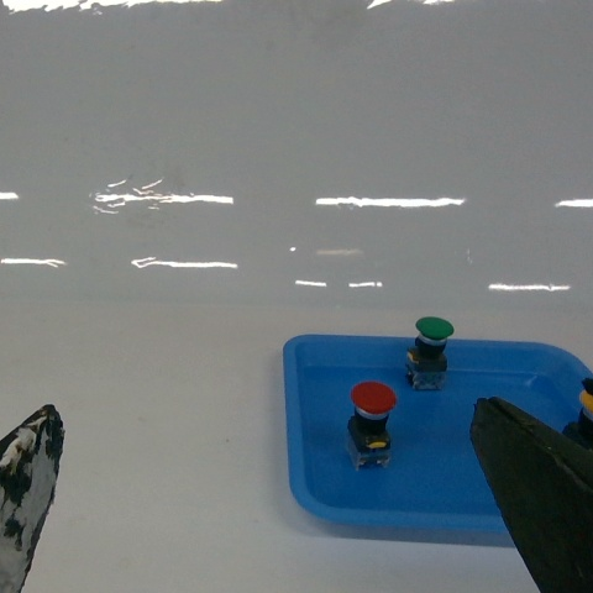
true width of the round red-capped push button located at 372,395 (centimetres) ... 4
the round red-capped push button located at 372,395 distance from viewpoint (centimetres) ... 43
